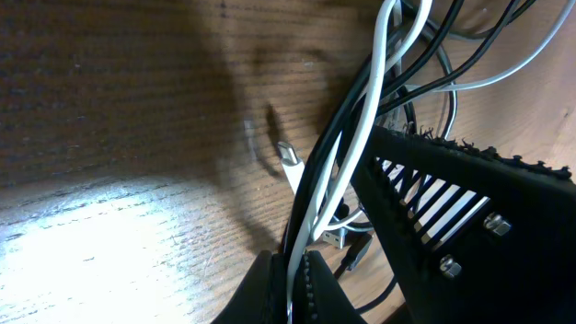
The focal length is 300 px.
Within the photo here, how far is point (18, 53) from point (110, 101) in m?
0.019

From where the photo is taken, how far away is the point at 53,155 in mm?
72

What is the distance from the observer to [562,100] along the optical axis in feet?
1.672

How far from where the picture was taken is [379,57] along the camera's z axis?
0.323 feet

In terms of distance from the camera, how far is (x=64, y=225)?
81 millimetres

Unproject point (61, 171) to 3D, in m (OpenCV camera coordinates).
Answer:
(-0.057, 0.002, 0.075)

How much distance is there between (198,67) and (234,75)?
0.012 meters

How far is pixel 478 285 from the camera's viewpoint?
93mm

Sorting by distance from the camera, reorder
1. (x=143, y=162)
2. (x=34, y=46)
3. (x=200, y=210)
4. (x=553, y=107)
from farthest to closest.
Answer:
(x=553, y=107) → (x=200, y=210) → (x=143, y=162) → (x=34, y=46)

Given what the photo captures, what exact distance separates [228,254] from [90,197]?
0.063m

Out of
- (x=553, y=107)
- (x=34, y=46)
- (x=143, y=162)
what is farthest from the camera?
(x=553, y=107)

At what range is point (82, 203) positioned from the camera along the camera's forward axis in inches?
3.20

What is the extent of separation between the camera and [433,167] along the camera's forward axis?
0.105 meters

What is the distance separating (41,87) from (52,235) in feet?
0.131

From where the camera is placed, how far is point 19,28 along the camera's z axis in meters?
0.059

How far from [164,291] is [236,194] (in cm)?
4.6

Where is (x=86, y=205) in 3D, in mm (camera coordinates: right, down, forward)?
(-56, 12, 82)

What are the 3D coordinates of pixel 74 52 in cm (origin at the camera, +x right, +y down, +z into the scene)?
(-4.8, -2.4, 6.6)

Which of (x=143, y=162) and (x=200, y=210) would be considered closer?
(x=143, y=162)

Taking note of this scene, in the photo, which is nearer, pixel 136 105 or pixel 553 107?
pixel 136 105

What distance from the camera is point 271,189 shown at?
12.8 cm

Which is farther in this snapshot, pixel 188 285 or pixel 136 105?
pixel 188 285

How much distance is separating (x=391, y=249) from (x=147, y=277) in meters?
0.090
